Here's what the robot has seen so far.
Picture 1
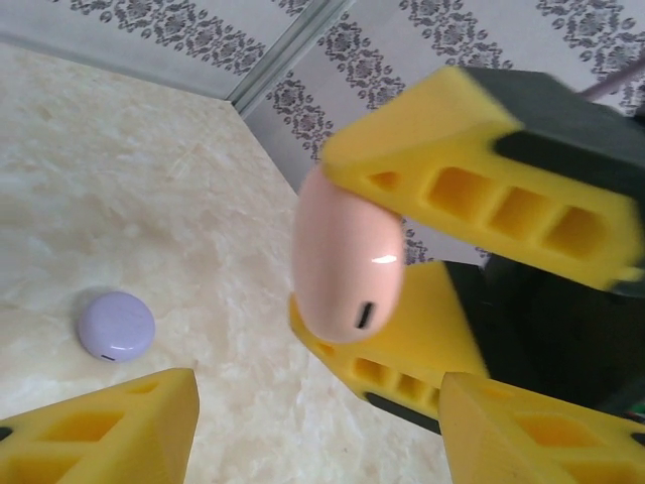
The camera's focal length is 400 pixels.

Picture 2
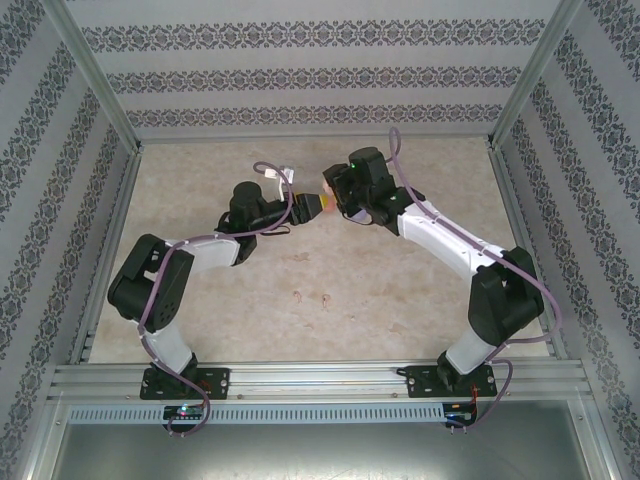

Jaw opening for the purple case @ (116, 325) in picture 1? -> Approximately 46 mm.
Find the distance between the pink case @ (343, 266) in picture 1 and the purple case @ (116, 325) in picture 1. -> It's about 227 mm.
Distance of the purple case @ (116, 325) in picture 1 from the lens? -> 259 mm or so.
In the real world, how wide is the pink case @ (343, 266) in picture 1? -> Probably around 27 mm.
